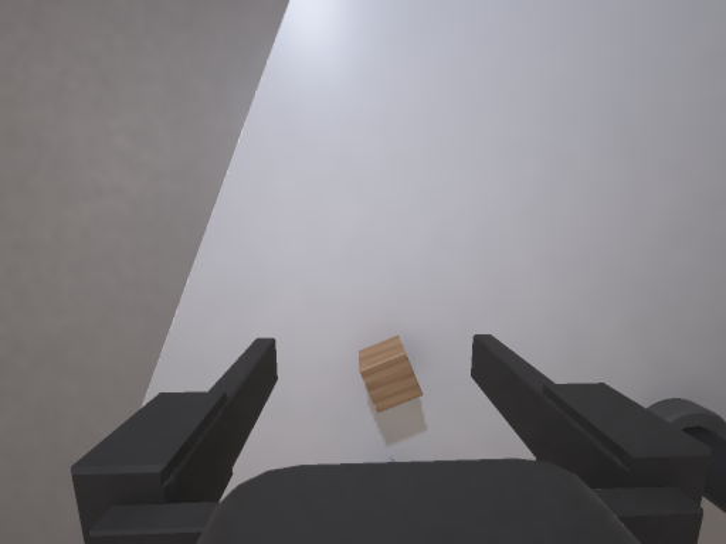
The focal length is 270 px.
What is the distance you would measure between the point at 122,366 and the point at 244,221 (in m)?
1.102

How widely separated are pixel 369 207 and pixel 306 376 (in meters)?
0.177

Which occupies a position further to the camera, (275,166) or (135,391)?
(135,391)

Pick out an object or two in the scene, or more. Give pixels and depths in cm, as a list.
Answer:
- cube [387, 374]: 23.0 cm

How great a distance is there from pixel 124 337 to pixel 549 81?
1296 millimetres

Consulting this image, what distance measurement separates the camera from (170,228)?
35.85 inches

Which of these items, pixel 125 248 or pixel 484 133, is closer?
pixel 484 133

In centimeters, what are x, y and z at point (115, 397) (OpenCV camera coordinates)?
(-89.4, 45.3, 98.4)

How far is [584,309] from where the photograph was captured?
0.888 feet

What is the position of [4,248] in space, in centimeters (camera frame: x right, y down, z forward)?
(-119.4, -7.8, 90.8)

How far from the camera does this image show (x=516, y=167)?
25.2 centimetres

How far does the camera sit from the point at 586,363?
0.278 meters

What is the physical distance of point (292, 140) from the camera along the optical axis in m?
0.245

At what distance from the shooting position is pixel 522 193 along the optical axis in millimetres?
255

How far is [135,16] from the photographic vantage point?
0.827m

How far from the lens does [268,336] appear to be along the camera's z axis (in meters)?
0.268

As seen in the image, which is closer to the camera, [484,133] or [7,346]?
[484,133]

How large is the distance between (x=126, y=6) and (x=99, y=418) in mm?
1372
